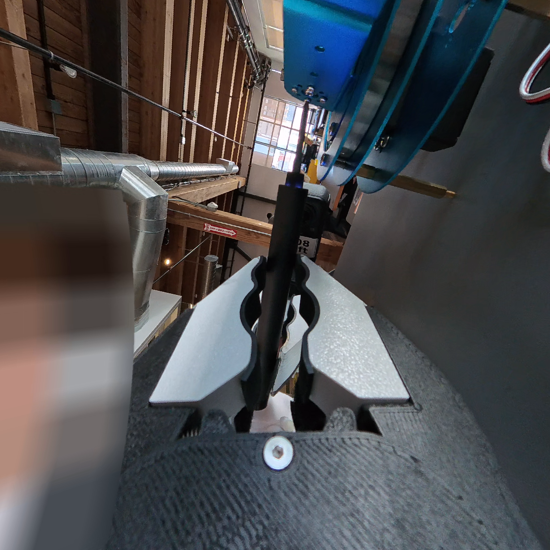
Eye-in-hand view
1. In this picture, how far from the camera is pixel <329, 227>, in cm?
Approximately 265.5 centimetres.
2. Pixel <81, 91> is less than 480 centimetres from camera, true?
yep
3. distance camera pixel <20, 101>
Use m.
Somewhere near 1.840 metres.
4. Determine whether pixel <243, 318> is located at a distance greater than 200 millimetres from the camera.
nope
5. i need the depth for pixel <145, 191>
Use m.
Estimated at 2.535 metres.
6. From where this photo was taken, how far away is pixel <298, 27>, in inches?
2.9 inches from the camera.
